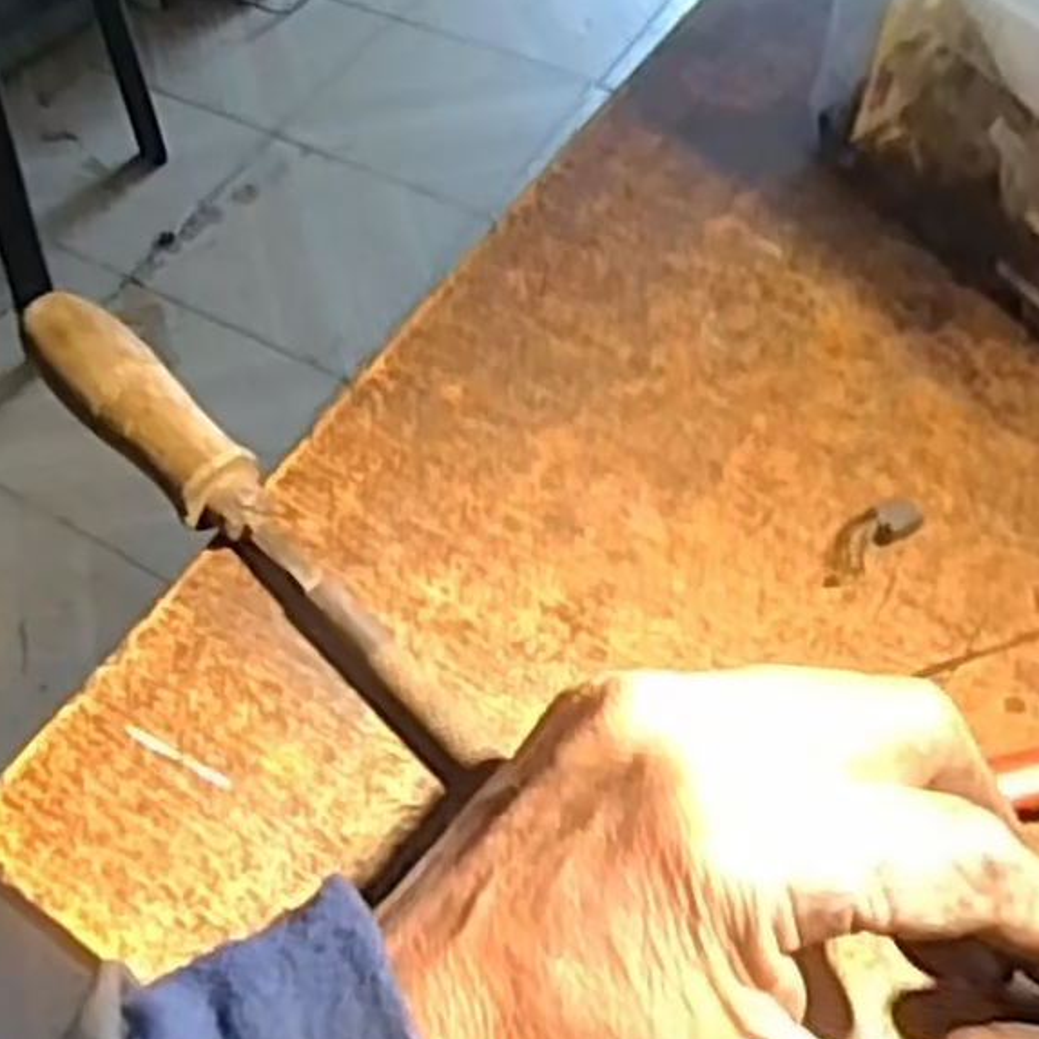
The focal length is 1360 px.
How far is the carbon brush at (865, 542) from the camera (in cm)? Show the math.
Opposite edges: (823, 580), (919, 507)
True span parallel to the image plane ≈ 3.1 cm
Span in pixels = √((919 - 823)² + (580 - 507)²) = 121 px
Depth = focal length · true span / span in pixels = 1360 · 3.1 / 121 = 34.8 cm
